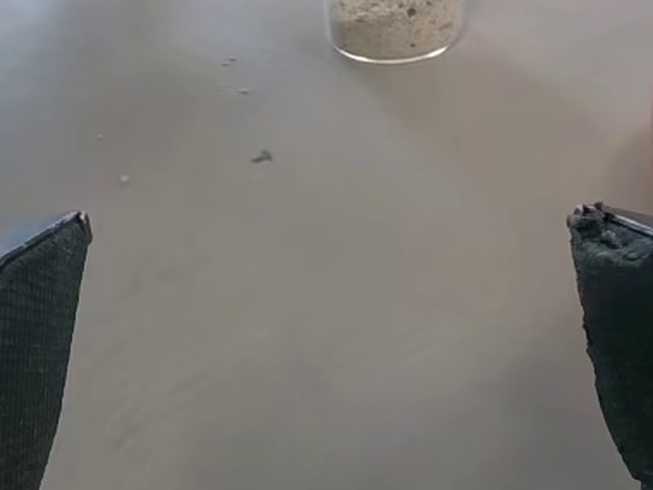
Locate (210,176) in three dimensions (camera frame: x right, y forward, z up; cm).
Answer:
(-4.5, 25.8, 2.7)

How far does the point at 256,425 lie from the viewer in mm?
178

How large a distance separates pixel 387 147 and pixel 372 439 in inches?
4.92

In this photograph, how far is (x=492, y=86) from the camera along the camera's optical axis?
11.06 inches

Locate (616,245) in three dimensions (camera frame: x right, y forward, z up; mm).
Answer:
(37, 92, 0)

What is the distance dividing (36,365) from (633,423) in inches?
2.82

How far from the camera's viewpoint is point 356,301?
20.7 cm

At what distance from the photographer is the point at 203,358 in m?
0.197

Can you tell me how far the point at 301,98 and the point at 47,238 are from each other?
0.213m

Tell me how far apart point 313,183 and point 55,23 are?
0.684 feet

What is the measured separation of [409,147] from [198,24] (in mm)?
148

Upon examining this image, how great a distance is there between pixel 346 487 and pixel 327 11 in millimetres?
224

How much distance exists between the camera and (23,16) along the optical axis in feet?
1.213

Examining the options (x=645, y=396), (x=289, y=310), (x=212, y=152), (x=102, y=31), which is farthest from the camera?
(x=102, y=31)

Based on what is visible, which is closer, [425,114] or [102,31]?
[425,114]

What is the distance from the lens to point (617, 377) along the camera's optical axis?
0.090 metres

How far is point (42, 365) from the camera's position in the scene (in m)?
0.081

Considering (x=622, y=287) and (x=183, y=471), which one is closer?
(x=622, y=287)

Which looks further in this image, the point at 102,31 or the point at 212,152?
the point at 102,31

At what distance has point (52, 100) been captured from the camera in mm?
305

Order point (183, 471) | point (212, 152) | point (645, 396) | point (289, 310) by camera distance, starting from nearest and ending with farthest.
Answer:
1. point (645, 396)
2. point (183, 471)
3. point (289, 310)
4. point (212, 152)

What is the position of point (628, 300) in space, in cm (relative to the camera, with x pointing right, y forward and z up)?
(3.7, 8.8, -0.7)

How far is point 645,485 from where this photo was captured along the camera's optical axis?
85 millimetres
